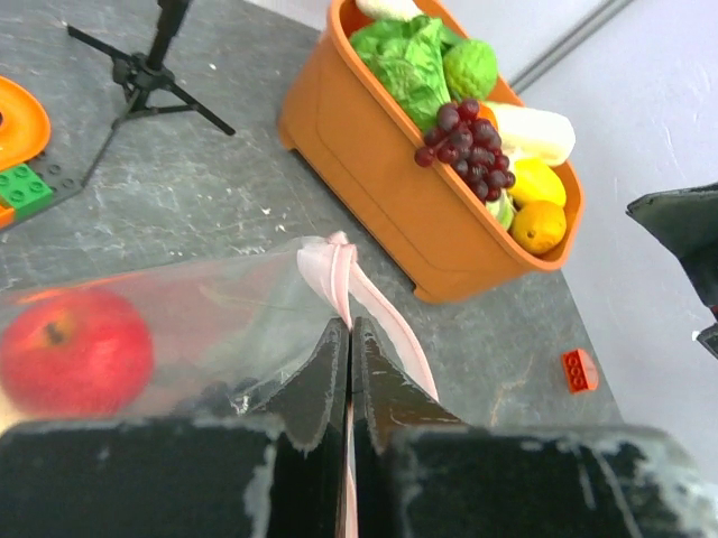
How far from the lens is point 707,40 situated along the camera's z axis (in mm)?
768

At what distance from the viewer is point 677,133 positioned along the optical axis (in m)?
0.80

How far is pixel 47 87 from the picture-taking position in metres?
0.45

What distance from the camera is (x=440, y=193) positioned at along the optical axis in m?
0.50

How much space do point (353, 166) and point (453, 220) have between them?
12.9cm

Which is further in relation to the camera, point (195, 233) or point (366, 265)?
point (366, 265)

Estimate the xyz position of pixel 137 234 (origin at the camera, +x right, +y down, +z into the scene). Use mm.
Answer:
(-202, -31, 439)

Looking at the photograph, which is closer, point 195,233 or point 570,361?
point 195,233

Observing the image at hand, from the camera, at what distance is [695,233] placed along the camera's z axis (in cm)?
28.3

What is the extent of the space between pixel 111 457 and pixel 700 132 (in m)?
0.95

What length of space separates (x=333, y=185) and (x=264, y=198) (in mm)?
88

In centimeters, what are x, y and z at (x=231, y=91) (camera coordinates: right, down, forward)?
(-15.5, -21.6, 58.8)

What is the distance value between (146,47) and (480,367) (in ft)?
1.84

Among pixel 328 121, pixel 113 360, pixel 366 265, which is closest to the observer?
pixel 113 360

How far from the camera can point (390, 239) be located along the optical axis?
58.5 cm

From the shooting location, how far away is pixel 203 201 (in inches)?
19.59

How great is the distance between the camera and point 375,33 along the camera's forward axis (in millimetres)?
490
